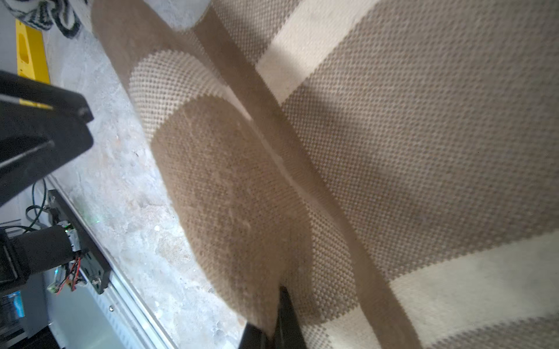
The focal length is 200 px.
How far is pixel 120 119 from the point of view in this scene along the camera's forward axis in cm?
24.0

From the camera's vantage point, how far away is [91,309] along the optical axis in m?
0.39

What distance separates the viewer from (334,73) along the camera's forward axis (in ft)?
0.36

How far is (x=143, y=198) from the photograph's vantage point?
0.799 ft

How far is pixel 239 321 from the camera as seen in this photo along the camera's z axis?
0.20m

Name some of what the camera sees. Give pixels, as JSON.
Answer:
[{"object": "short roll", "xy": [227, 187]}]

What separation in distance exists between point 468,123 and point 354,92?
52 millimetres

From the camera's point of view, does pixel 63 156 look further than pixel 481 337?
Yes

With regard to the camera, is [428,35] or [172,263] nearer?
[428,35]

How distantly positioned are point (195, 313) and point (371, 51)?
0.934ft

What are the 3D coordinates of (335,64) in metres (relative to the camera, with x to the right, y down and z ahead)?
(0.034, -0.059, 0.108)

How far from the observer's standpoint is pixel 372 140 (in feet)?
0.35

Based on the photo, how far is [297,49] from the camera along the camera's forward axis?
11.8cm

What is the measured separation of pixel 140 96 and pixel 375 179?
0.13 metres

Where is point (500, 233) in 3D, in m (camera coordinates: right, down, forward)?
(0.106, 0.024, 0.092)

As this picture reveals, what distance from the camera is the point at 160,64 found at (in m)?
0.09

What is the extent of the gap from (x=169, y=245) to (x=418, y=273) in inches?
9.54

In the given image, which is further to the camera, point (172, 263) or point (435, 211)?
point (172, 263)
